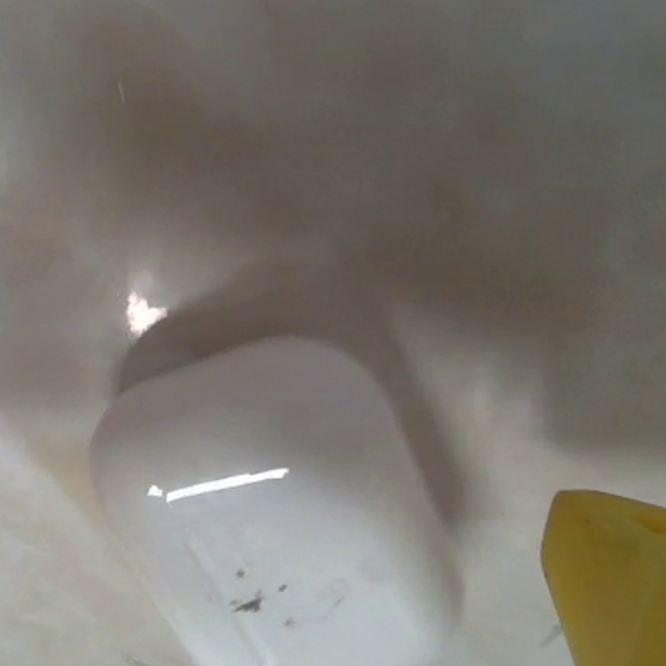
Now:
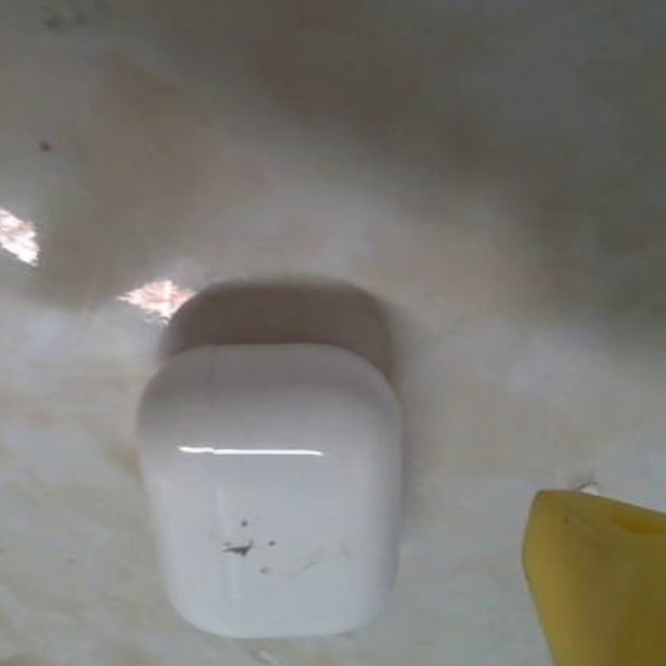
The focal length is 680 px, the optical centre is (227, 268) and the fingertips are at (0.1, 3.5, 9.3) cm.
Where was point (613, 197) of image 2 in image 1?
[658, 204]
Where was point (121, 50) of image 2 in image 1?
out of view
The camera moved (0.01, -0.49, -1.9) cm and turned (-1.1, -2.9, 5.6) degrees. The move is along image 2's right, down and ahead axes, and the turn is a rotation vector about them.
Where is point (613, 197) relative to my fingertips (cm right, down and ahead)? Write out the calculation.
Match in image 1: (658, 204)
Lens distortion: small
With the camera's turn undone = (658, 204) rotated by (1.1, 2.9, -5.6) degrees = (700, 143)
Shift in x = 700 - 613 = 87 px
Pixels from centre = 700 - 227 = 473 px
Depth = (focal length * move right - pixels from centre * move ahead) / shift = (680 * 0.01 - 473 * (-1.9)) / 87 = (6.8 - (-898.7)) / 87 = 905.5 / 87 = 10.4 cm
Right of the camera = (x - centre x) * depth / focal length = (613 - 227) * 10.4 / 680 = 5.9 cm
Down from the camera = (y - centre y) * depth / focal length = (197 - 268) * 10.4 / 680 = -1.1 cm
Offset = (right, down, depth) - fingertips = (5.9, -1.1, 10.4) - (0.1, 3.5, 9.3) = (5.8, -4.6, 1.1) cm
Between the fingers? no
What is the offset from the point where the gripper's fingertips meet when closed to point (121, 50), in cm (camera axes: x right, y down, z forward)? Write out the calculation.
Match in image 1: out of view, so can't triangulate
Depth by eye ~ 10.2 cm
Right of the camera = (x - centre x) * depth / focal length = (121 - 227) * 10.2 / 680 = -1.6 cm
Down from the camera = (y - centre y) * depth / focal length = (50 - 268) * 10.2 / 680 = -3.3 cm
Offset = (right, down, depth) - fingertips = (-1.6, -3.3, 10.2) - (0.1, 3.5, 9.3) = (-1.7, -6.8, 0.9) cm
Between the fingers? no
